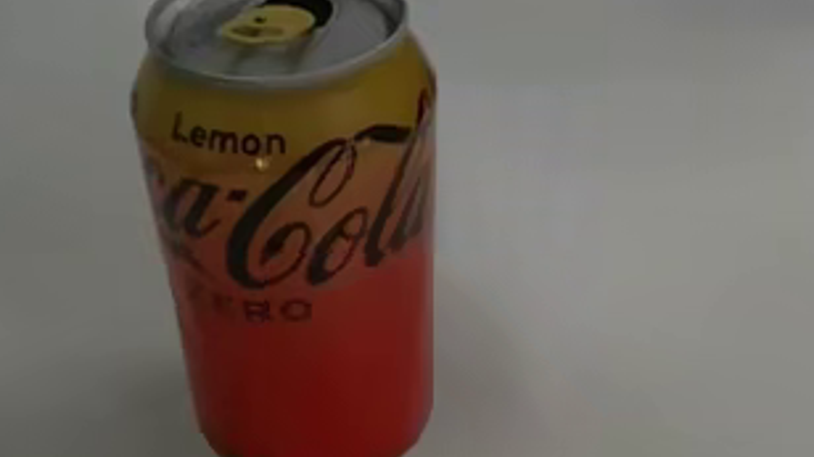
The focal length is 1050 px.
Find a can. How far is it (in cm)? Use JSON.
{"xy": [292, 220], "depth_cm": 20.7}
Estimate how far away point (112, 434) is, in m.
0.28
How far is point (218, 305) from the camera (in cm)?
22.5
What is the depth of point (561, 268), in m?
0.34
